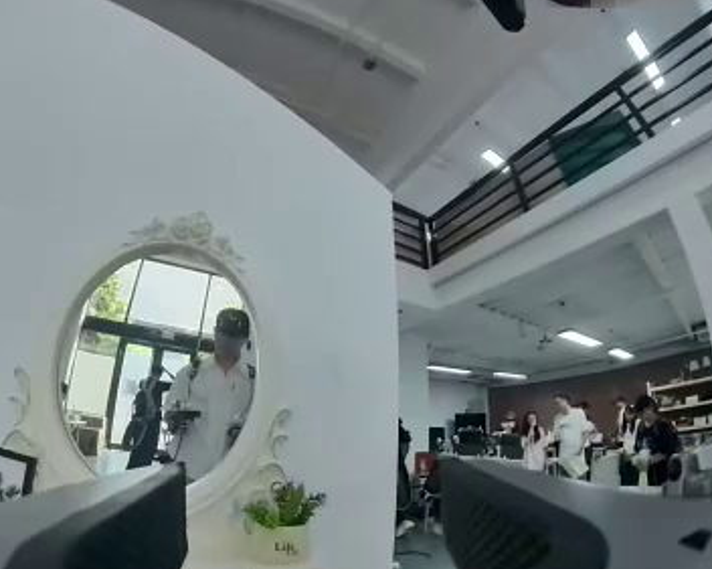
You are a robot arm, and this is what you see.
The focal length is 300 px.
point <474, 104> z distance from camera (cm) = 376
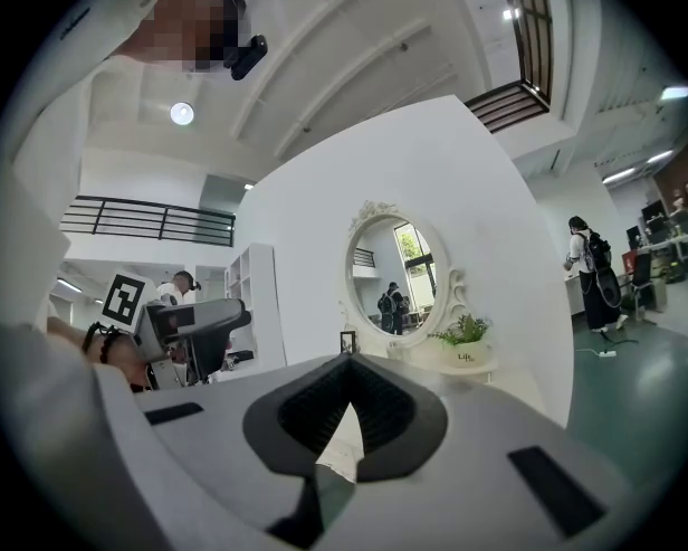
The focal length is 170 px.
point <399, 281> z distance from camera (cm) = 75
